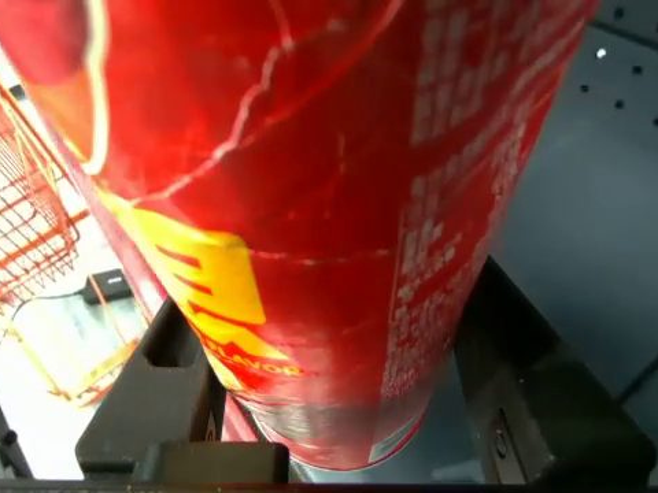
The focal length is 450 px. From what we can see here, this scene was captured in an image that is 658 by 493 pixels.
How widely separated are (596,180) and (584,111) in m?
0.05

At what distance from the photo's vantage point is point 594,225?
281 mm

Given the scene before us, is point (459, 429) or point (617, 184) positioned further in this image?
point (617, 184)

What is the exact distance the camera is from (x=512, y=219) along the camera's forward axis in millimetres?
289

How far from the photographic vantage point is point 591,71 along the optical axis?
0.30m

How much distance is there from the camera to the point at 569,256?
0.27 m

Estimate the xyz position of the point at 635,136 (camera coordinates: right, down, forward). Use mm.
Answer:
(202, -73, 303)

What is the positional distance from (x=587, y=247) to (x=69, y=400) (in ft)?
4.47

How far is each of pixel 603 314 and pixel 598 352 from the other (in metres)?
0.02

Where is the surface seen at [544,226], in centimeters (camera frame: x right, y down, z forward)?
(13.3, -1.2, 28.4)

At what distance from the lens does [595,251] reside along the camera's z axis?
0.881 ft

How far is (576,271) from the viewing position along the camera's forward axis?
261 millimetres

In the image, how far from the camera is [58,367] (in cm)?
127.8

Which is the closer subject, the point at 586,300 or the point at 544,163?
the point at 586,300

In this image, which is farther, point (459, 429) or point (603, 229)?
point (603, 229)

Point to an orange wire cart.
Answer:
(8,234)

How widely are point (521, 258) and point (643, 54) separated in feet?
0.47

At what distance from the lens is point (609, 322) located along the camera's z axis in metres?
0.24
